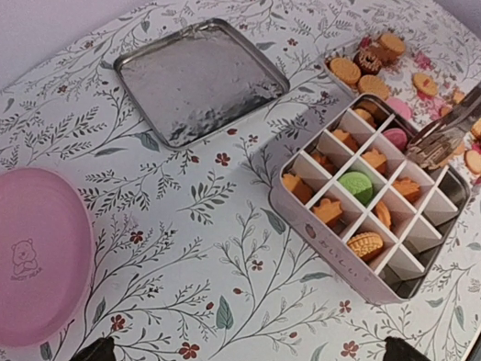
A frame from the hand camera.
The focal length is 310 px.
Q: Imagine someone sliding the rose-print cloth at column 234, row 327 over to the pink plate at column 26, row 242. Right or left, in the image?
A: left
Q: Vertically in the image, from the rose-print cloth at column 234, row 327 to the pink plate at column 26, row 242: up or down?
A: up
